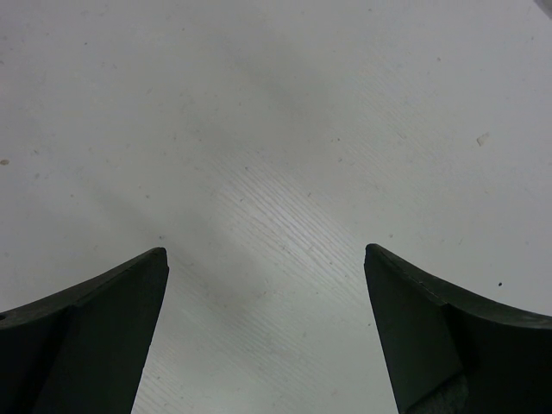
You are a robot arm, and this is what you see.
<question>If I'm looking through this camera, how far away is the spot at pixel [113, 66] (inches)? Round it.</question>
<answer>11 in or so.</answer>
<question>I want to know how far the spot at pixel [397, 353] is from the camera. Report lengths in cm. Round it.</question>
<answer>The spot at pixel [397, 353] sits about 11 cm away.</answer>
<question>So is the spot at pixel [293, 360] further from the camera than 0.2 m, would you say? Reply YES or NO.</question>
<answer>YES.</answer>
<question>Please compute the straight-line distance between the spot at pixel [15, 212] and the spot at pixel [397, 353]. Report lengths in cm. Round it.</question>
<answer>Best guess: 28 cm.</answer>
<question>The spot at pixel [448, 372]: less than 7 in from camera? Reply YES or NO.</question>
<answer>YES.</answer>
